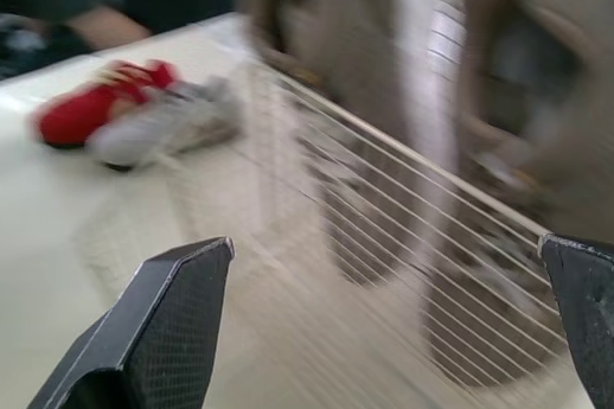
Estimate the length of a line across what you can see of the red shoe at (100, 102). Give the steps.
True span ≈ 15.9 cm
Edge pixels: (42, 138), (166, 63)
Apparent span = √((166 − 42)² + (138 − 63)²) = 145 px
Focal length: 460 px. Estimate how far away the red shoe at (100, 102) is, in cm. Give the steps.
Depth = focal length × true span ÷ apparent span = 460 × 15.9 ÷ 145 = 50.4 cm
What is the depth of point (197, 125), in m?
0.498
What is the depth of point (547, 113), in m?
0.169
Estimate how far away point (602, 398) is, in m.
0.076
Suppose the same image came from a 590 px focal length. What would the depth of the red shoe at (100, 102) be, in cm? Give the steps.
Depth = focal length × true span ÷ apparent span = 590 × 15.9 ÷ 145 = 64.7 cm
